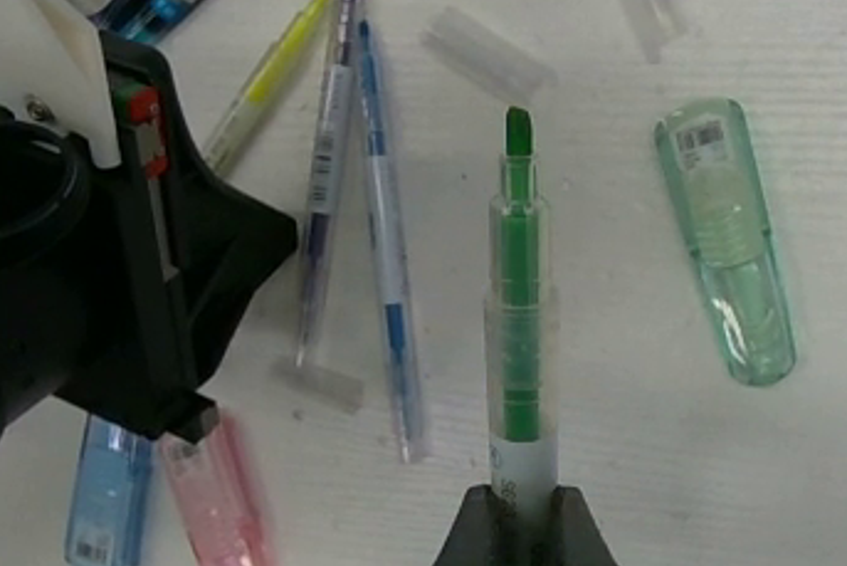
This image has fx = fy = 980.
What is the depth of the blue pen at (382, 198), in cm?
32.3
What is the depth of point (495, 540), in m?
0.122
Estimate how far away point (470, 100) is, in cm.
31.3
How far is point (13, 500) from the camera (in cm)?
37.3
